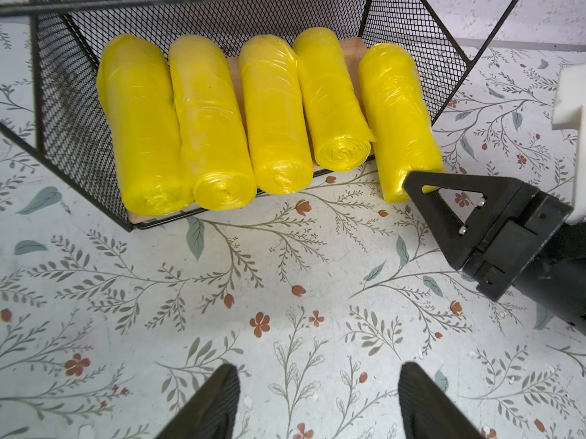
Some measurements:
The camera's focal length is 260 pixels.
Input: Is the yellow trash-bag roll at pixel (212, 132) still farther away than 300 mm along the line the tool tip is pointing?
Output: no
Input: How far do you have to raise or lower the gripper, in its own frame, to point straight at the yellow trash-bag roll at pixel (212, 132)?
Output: It's 62 mm up in the gripper's frame.
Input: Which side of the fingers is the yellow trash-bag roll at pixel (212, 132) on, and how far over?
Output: 80 mm to the left, roughly.
